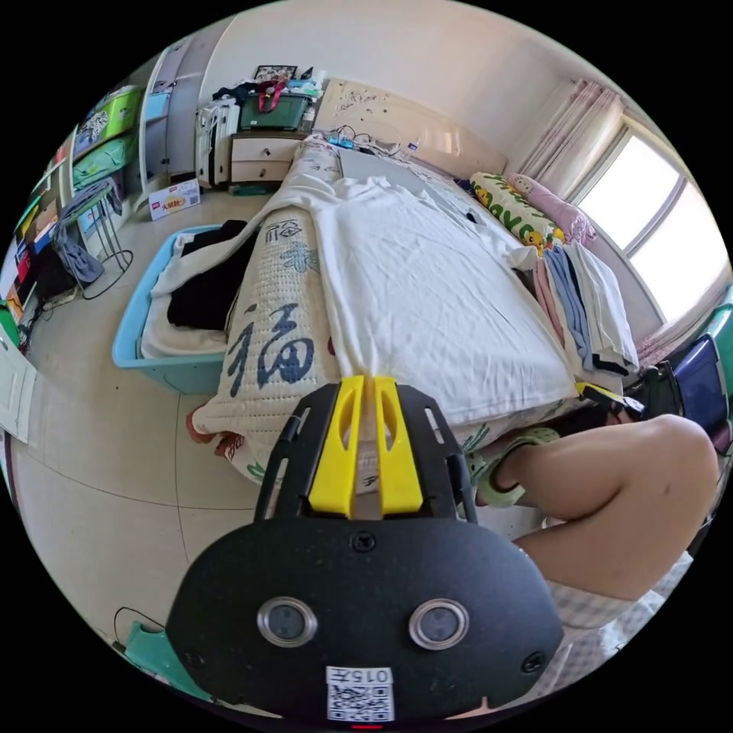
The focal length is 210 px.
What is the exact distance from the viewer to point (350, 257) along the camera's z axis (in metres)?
0.24

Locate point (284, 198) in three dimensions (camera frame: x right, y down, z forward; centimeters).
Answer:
(-16.0, -33.3, 30.7)

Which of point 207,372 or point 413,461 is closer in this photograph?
point 413,461

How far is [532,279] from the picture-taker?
455 millimetres

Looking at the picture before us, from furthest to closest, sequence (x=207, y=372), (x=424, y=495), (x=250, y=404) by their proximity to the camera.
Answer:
(x=207, y=372), (x=250, y=404), (x=424, y=495)

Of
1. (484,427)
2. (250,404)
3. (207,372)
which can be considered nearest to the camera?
(250,404)

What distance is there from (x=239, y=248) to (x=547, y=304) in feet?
2.43

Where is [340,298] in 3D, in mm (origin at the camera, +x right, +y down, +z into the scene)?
(-27, -72, 199)

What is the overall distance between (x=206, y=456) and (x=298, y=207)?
63.0 cm

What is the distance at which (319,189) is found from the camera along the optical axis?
371 mm

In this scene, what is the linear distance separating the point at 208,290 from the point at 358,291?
383 mm

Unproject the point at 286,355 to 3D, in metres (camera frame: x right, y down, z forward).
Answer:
(-0.067, -0.015, 0.167)

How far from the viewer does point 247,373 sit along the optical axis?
16.0cm

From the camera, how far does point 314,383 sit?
0.16 m

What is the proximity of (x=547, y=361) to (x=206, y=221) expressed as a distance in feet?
5.27

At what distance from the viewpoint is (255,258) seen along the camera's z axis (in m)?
0.25

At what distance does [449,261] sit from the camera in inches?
12.76

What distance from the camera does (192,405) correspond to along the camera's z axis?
0.50m

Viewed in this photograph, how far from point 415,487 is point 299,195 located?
498 mm

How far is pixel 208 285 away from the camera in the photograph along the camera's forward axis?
14.49 inches

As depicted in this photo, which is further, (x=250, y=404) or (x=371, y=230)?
(x=371, y=230)

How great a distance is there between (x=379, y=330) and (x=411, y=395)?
105 millimetres

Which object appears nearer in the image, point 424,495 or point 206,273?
point 424,495
